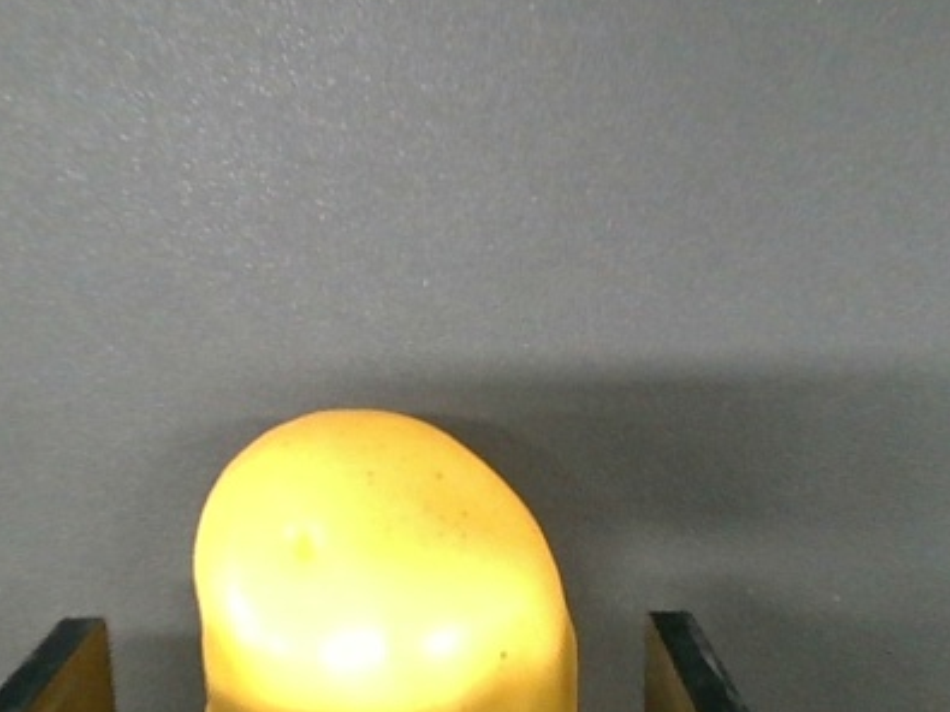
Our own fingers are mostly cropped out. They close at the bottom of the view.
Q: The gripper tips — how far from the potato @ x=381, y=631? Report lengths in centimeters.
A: 3.1cm.
